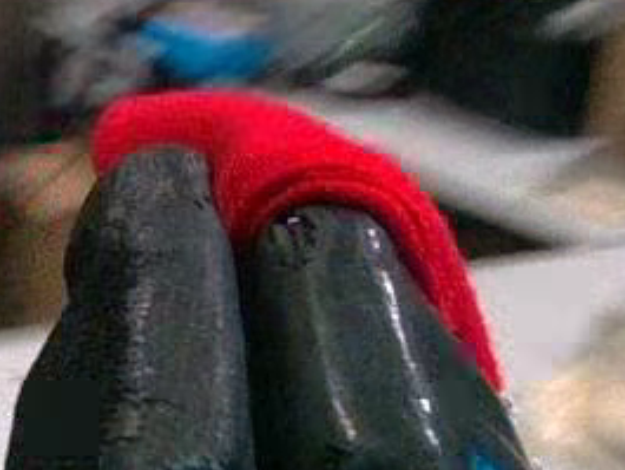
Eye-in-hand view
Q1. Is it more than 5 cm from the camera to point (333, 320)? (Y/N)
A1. Y

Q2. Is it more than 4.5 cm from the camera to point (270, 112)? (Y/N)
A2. Y

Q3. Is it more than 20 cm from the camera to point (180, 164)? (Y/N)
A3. N

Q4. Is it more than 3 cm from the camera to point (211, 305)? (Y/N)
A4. Y

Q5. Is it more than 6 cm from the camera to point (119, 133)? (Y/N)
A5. Y

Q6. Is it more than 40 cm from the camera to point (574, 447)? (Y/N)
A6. Y

